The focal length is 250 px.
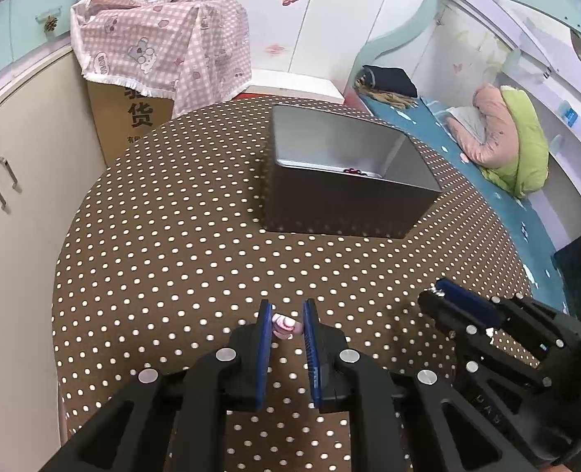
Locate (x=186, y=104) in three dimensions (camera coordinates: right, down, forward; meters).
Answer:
(-0.325, -0.414, 0.674)

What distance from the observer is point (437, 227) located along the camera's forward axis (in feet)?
0.879

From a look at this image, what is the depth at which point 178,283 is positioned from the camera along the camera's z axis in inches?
6.71

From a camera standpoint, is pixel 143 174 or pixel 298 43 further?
pixel 298 43

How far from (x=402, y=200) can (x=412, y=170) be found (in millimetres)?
63

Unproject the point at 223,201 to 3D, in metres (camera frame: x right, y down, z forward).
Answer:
(-0.060, -0.031, 0.223)

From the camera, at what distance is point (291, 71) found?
1.353 m

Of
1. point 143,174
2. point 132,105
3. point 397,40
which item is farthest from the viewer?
point 397,40

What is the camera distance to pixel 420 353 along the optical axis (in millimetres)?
174

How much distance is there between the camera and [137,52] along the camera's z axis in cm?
53.3

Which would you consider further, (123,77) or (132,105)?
(132,105)

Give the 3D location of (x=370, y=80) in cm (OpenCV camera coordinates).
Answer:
(44.5, -87.3, 118.3)

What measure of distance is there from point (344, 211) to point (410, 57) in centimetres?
172.7

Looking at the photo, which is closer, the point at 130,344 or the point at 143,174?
the point at 130,344

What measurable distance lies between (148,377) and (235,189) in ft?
0.644

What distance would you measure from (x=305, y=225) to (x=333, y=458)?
0.181 metres

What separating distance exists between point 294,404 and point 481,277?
253 millimetres

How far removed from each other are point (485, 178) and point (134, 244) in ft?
5.128

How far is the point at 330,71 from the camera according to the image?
53.78 inches

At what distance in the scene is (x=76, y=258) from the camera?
0.157 metres

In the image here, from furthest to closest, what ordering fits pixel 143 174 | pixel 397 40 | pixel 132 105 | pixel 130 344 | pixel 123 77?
1. pixel 397 40
2. pixel 132 105
3. pixel 123 77
4. pixel 143 174
5. pixel 130 344

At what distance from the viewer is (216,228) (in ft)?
0.672

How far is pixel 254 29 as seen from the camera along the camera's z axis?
108.5cm
